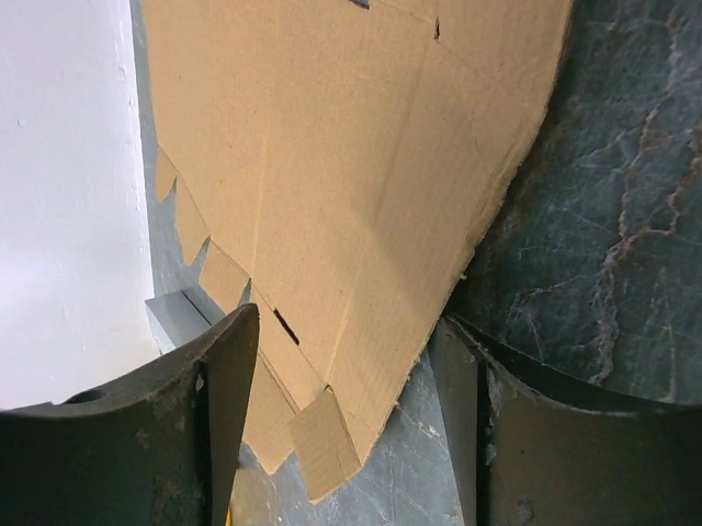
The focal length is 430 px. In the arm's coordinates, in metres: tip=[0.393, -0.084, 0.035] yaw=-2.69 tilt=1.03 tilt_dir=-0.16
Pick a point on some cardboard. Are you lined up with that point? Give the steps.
Cardboard: at (344, 143)
Going straight down, the gripper lands at: (395, 297)
Gap right in the image ≈ -0.029 m
Gap up in the image ≈ 0.054 m
Image right, in the arm's axes = (cos(yaw), sin(yaw)) = (cos(-2.69), sin(-2.69)) = (-0.900, -0.436)
Image up, in the arm's axes = (-sin(yaw), cos(yaw)) = (0.436, -0.900)
Move = gap right × image right + gap up × image up = -0.029 × (-0.900, -0.436) + 0.054 × (0.436, -0.900) = (0.050, -0.036) m
Goal = tip + move = (0.393, -0.084) + (0.050, -0.036) = (0.443, -0.120) m
Distance to move = √(0.050² + (-0.036)²) = 0.062 m
Lined up (within 0.02 m)? 0.062 ≥ 0.02, so no
